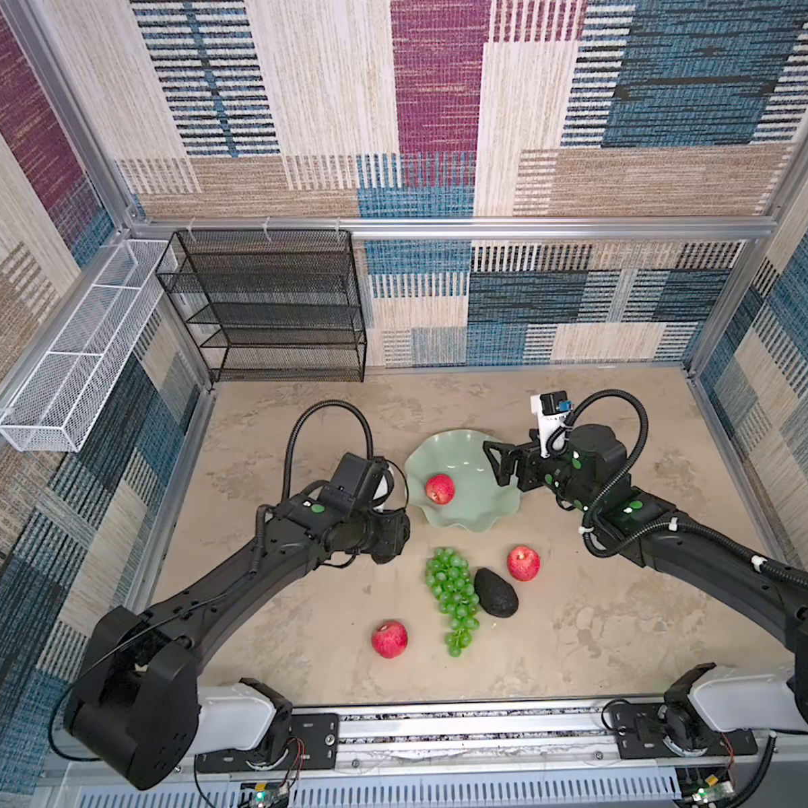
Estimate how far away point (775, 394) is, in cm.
99.0
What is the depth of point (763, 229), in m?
0.956
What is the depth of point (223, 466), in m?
1.062
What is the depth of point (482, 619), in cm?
85.7
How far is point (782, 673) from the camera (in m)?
0.520
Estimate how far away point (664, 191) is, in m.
0.938
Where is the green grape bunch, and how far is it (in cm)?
(450, 581), 86.8 cm
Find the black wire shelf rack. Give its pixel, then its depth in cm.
(262, 306), 112.9 cm
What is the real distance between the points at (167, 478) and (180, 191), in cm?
58.1
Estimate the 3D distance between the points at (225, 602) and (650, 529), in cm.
46.0
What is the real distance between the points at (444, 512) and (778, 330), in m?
0.726
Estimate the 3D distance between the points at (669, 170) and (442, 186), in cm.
40.6
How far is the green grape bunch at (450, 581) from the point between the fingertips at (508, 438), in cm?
26.3
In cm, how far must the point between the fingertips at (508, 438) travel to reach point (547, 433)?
11.4
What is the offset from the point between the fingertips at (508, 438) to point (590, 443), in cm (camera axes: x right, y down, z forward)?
7.3, -0.1, -19.8
